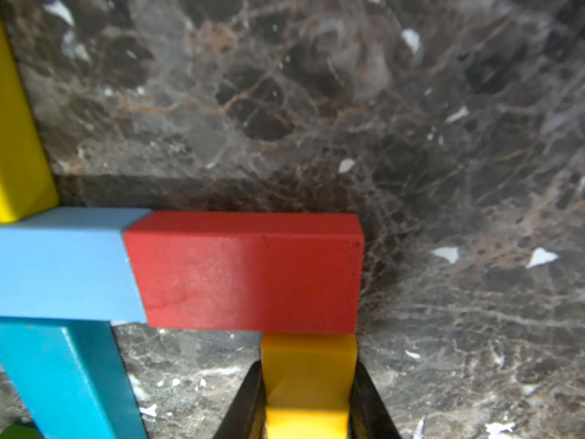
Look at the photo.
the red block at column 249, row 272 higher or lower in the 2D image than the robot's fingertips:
Higher.
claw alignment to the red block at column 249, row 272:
Left by 15 millimetres, then up by 49 millimetres.
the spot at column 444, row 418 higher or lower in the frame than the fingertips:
Lower.
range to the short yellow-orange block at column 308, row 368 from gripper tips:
20 millimetres.
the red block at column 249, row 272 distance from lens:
64 millimetres.
